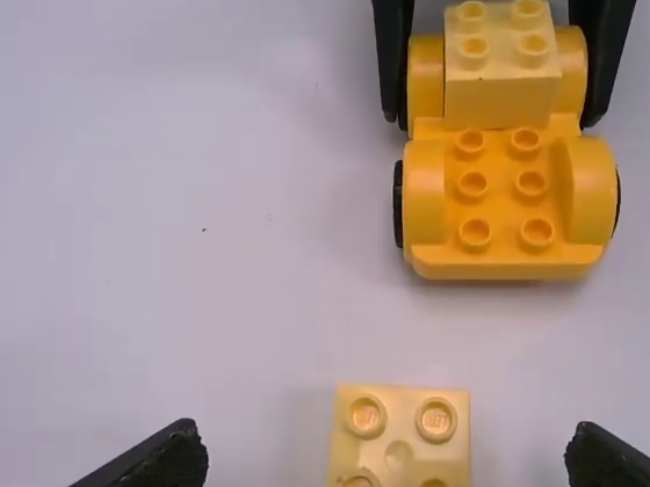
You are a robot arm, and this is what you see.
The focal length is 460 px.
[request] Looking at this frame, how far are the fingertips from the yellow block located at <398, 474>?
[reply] About 9 millimeters straight-line.
